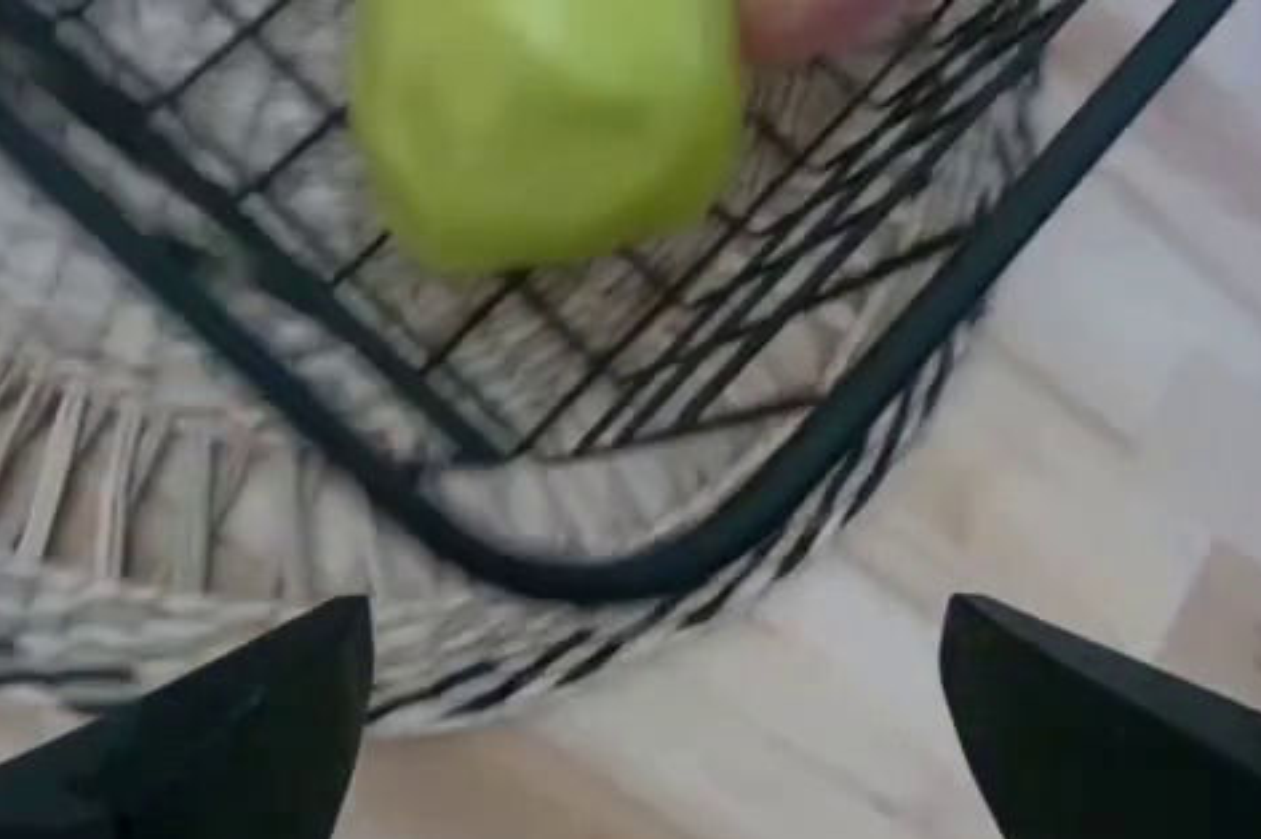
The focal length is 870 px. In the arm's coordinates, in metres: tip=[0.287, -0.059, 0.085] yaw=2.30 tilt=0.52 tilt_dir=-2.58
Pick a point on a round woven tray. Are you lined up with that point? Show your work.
Round woven tray: pixel (9, 479)
Where the gripper would land: (583, 626)
Gap right in the image ≈ -0.126 m
Gap up in the image ≈ 0.030 m
Image right, in the arm's axes = (cos(yaw), sin(yaw)) = (cos(2.30), sin(2.30)) = (-0.666, 0.746)
Image up, in the arm's axes = (-sin(yaw), cos(yaw)) = (-0.746, -0.666)
Move = gap right × image right + gap up × image up = -0.126 × (-0.666, 0.746) + 0.030 × (-0.746, -0.666) = (0.062, -0.114) m
Target = tip + move = (0.287, -0.059) + (0.062, -0.114) = (0.349, -0.173) m
Distance to move = √(0.062² + (-0.114)²) = 0.130 m
Lined up (within 0.02 m)? 0.130 ≥ 0.02, so no
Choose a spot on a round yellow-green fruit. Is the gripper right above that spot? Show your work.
Round yellow-green fruit: pixel (543, 108)
Where the gripper would land: (583, 626)
Gap right in the image ≈ -0.014 m
Gap up in the image ≈ 0.091 m
Image right, in the arm's axes = (cos(yaw), sin(yaw)) = (cos(2.30), sin(2.30)) = (-0.666, 0.746)
Image up, in the arm's axes = (-sin(yaw), cos(yaw)) = (-0.746, -0.666)
Move = gap right × image right + gap up × image up = -0.014 × (-0.666, 0.746) + 0.091 × (-0.746, -0.666) = (-0.059, -0.071) m
Target = tip + move = (0.287, -0.059) + (-0.059, -0.071) = (0.228, -0.130) m
Distance to move = √((-0.059)² + (-0.071)²) = 0.092 m
Lined up (within 0.02 m)? 0.092 ≥ 0.02, so no
